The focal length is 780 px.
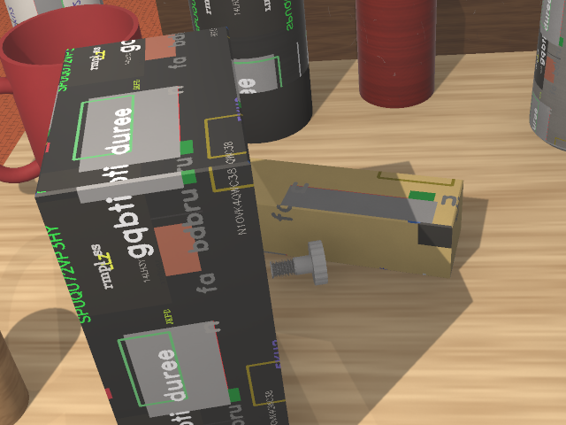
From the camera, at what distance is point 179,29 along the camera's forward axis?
1009 mm

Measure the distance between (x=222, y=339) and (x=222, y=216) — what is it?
54 millimetres

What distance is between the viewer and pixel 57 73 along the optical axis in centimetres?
43.6

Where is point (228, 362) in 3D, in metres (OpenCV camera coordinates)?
(-0.019, 0.054, 0.280)

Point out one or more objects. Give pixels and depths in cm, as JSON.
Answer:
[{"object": "bolt", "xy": [305, 265], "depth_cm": 42.0}, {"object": "box", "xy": [163, 231], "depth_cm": 24.1}]

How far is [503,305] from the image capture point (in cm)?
40.4

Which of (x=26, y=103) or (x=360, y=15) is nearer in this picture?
(x=26, y=103)

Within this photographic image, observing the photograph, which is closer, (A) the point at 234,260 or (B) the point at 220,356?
(A) the point at 234,260

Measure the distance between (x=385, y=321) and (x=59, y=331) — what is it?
0.569ft

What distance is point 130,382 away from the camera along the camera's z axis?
280mm

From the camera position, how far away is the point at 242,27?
1.617ft

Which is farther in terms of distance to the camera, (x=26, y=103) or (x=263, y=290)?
(x=26, y=103)

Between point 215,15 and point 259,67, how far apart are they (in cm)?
4.4

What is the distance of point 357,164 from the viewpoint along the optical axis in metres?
0.516

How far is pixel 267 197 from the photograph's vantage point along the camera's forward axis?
435 mm

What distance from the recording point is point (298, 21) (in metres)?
0.513

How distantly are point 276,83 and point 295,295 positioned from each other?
0.535 ft

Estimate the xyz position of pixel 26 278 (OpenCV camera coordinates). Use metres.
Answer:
(-0.150, 0.038, 0.457)
